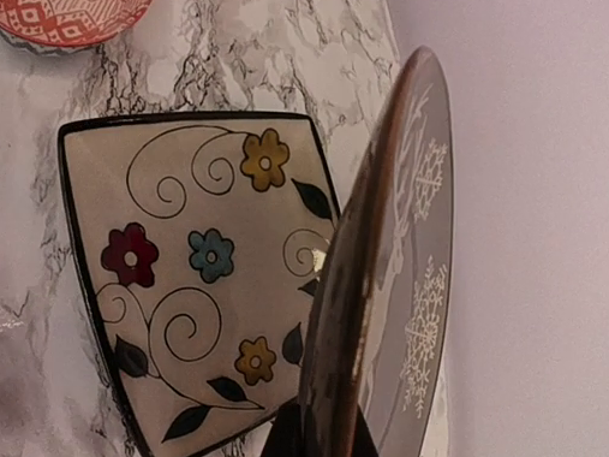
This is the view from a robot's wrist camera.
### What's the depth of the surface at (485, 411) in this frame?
46.9 centimeters.

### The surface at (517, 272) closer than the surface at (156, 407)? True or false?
False.

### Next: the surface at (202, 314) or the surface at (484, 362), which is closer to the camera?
The surface at (202, 314).

